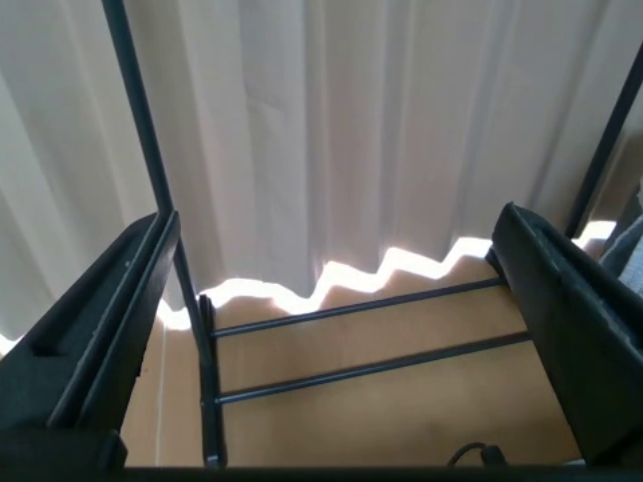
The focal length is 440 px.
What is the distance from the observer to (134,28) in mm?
641

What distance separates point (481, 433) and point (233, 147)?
71.3cm

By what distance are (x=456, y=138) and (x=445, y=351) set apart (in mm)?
448

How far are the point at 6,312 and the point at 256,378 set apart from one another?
22.93 inches

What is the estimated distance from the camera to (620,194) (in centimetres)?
111.0

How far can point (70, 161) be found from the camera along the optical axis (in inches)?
29.77

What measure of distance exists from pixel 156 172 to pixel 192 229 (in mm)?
328

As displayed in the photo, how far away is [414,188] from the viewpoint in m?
0.983

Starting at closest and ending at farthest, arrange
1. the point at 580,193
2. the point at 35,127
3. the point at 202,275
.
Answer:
the point at 35,127
the point at 580,193
the point at 202,275

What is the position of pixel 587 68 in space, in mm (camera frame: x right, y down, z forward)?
(515, -335, 869)

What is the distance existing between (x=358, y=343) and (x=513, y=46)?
664 mm

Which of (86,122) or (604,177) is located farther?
(604,177)

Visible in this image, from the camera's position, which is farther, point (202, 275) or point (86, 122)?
point (202, 275)

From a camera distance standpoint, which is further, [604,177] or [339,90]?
[604,177]

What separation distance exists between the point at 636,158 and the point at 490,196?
34.8 cm

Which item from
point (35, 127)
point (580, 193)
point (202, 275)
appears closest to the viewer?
point (35, 127)

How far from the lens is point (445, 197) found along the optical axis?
0.997 meters

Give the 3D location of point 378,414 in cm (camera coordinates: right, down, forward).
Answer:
(10.8, 33.4, 85.2)

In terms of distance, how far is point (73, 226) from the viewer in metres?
0.833

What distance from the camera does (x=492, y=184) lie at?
1020mm

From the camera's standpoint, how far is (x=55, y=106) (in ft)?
2.279

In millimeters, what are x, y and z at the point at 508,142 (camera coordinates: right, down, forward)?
(398, -212, 955)

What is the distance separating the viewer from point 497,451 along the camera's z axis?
79.2cm
